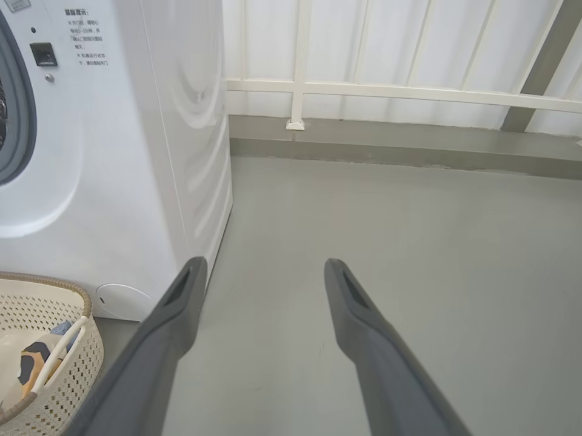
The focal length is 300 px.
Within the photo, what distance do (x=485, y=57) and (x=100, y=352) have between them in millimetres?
1274

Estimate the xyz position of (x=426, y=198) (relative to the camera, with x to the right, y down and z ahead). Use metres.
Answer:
(0.386, -0.057, 0.908)

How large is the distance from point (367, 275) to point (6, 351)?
688 mm

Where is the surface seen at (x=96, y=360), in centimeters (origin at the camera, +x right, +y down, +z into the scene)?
(-30.0, 22.2, 42.9)

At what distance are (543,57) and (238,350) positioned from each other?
1.23m

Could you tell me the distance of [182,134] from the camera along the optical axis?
380 millimetres

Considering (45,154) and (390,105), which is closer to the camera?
(45,154)

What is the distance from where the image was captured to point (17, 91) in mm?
270

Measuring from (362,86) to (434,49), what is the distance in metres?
0.23

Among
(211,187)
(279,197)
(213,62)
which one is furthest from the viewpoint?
(279,197)

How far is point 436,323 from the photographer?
0.57 m

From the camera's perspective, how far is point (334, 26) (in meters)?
0.95

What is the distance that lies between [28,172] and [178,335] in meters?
0.40

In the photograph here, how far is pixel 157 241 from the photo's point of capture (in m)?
0.37

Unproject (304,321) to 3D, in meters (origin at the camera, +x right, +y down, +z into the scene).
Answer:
(0.023, 0.187, 0.551)

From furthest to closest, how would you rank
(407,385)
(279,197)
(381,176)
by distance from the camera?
(381,176) → (279,197) → (407,385)

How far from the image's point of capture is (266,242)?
717 millimetres

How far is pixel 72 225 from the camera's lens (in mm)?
360

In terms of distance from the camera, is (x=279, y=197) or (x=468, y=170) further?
(x=468, y=170)

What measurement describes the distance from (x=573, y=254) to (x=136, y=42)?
96.7 cm

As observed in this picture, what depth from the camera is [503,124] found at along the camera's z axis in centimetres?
118.6

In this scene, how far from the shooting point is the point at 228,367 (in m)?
0.47

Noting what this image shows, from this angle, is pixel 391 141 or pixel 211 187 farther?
pixel 391 141
